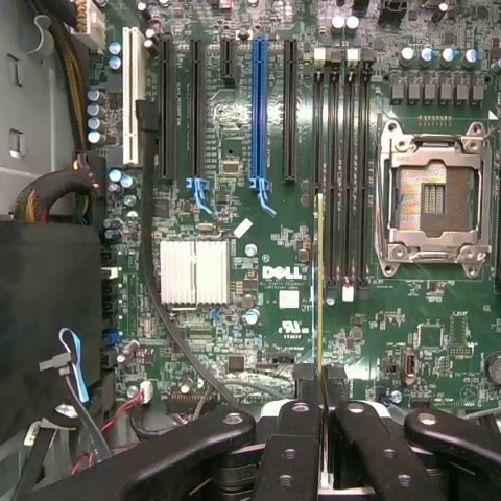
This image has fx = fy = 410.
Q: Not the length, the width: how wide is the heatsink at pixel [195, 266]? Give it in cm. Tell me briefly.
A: 4.6cm, roughly.
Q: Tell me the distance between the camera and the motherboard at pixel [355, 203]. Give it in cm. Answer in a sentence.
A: I'd say 27.4cm.
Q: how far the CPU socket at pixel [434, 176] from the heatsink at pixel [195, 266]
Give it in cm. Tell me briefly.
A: Close to 17.0cm.
